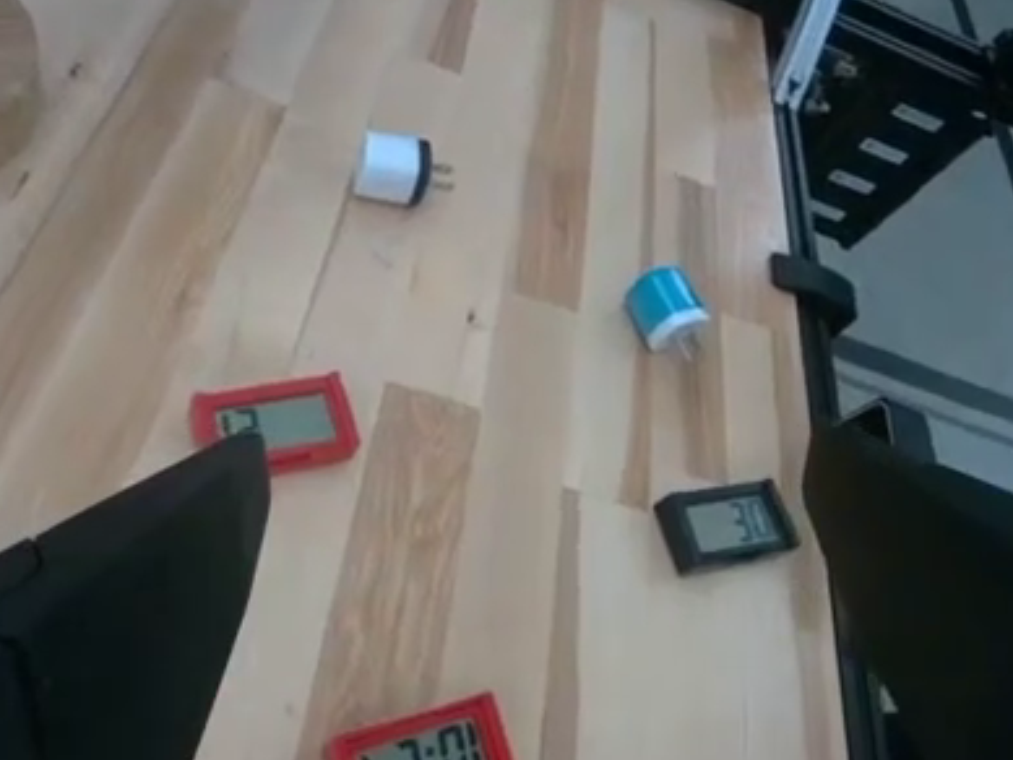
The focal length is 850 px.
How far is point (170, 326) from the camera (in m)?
0.368
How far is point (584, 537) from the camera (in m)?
0.380
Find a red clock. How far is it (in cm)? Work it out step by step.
Position in the image: (441, 743)
Opposite edges: (342, 736), (503, 736)
Span in the image = 503 - 342 = 161 px
Real span ~ 5.9 cm
Depth = focal length * real span / span in the image = 850 * 5.9 / 161 = 31.1 cm
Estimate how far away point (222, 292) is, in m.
0.385
